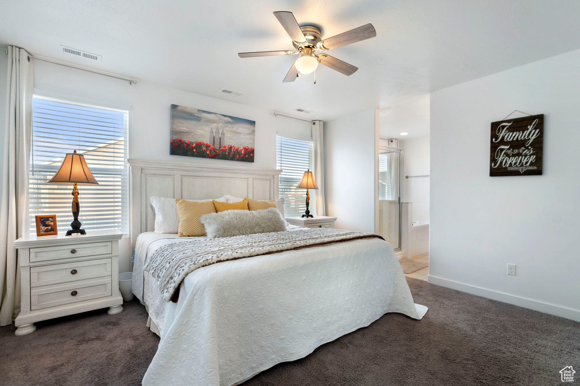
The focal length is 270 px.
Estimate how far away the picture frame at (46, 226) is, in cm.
243.9
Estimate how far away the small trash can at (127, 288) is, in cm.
278.5
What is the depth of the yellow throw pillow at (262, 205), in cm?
336.9
